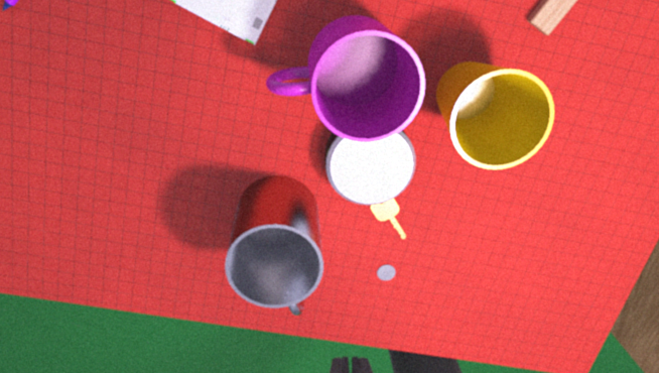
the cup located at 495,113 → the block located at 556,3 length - 10.8 cm
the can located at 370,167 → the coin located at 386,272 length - 14.6 cm
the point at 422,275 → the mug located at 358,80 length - 23.6 cm
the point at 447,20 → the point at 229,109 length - 21.9 cm
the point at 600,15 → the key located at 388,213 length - 27.2 cm
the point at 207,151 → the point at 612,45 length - 39.9 cm
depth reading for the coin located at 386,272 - 57.7 cm
